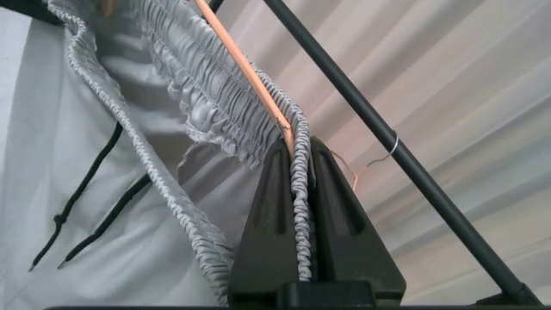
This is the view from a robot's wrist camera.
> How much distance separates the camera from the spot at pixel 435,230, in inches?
about 40.6 in
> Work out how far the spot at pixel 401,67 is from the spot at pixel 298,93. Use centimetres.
about 45.1 cm
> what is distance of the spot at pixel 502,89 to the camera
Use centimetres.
about 87.6 cm
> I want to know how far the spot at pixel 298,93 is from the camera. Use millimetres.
about 1298 mm
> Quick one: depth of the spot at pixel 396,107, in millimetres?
about 1064 mm
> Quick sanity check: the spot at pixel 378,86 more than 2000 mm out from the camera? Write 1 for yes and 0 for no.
0
